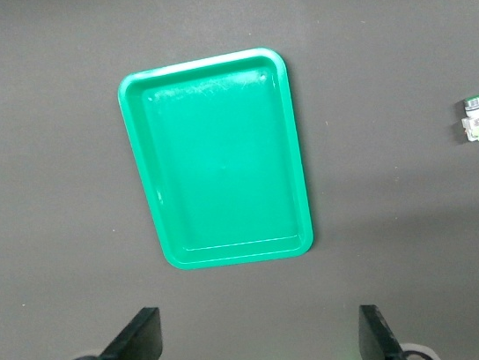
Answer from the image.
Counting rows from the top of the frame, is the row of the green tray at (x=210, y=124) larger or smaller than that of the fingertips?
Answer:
smaller
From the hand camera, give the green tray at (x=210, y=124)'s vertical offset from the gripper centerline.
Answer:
up by 0.148 metres
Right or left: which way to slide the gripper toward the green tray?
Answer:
left
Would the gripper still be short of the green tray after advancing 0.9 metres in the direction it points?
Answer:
no
